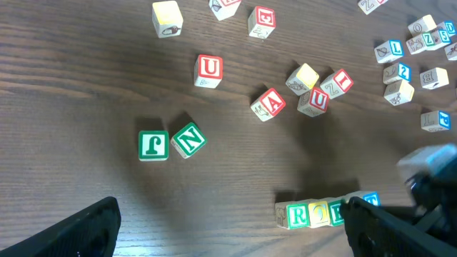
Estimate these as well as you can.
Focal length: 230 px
Which of the yellow block seen at (167, 11) or the green block seen at (153, 139) sits with a smaller gap to the image's lower border? -> the green block
Hit the green block seen at (153, 139) from its right side, as seen in the image: would it move toward the picture's middle? -> no
If the photo were read like a map with north at the top, which of the green block seen at (153, 139) or the yellow block seen at (167, 11) would be further north? -> the yellow block
If the green block seen at (153, 139) slid a bit leftward in the camera's view, would the room between it and the gripper become larger or smaller? -> larger
